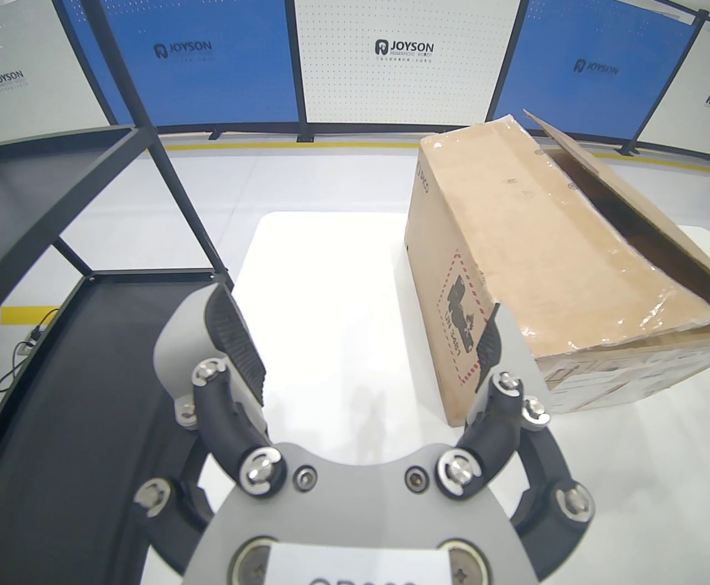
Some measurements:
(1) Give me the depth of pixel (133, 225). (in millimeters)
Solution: 1401
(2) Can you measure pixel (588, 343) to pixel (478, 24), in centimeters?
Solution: 241.2
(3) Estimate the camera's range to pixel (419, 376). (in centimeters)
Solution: 31.5
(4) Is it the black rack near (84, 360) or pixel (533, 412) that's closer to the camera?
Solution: pixel (533, 412)
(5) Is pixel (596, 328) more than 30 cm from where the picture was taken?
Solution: no
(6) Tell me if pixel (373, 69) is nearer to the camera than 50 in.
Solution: no
